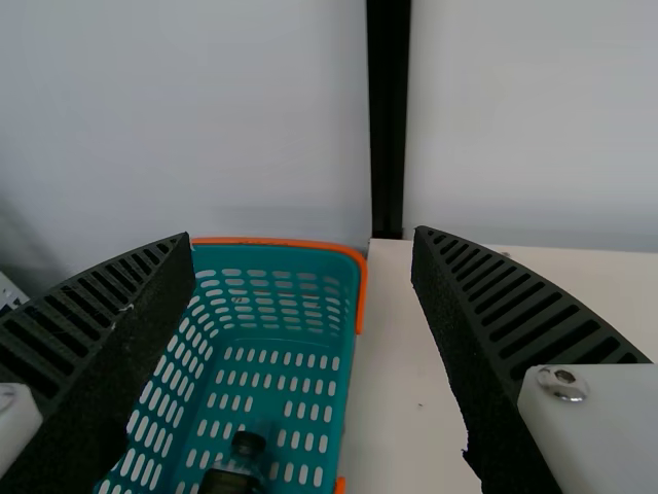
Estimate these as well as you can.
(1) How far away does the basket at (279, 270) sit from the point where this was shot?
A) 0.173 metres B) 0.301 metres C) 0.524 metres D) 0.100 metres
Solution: C
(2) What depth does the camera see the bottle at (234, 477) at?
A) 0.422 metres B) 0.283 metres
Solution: A
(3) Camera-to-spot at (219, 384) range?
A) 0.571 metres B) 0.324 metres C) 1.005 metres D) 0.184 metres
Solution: A
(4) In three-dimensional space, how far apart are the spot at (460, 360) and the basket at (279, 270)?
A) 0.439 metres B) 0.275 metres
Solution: A
